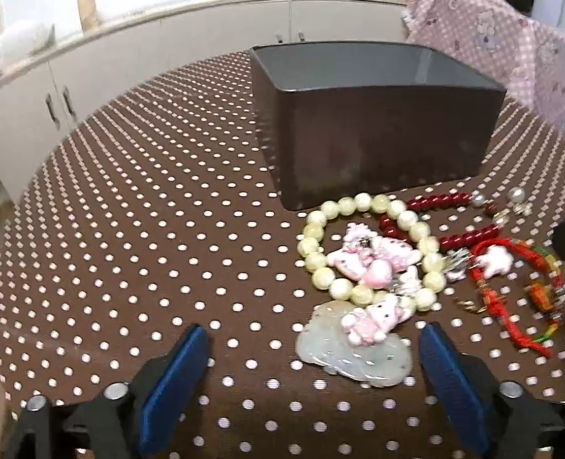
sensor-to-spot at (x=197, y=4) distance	69 cm
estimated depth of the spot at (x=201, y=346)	11 cm
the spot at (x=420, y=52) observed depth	18 cm
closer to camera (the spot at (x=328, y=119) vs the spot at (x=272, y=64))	The spot at (x=328, y=119)
